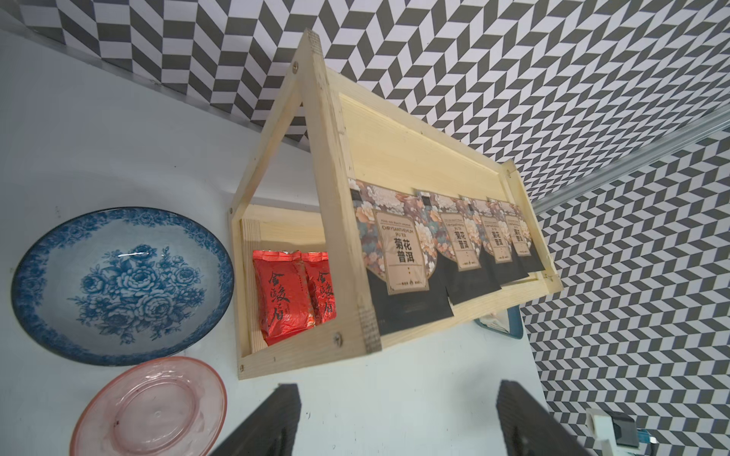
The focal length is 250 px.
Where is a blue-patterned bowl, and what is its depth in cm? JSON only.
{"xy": [118, 284], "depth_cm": 22.5}
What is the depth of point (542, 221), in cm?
80.0
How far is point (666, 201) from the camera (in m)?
0.60
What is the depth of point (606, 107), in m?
0.49
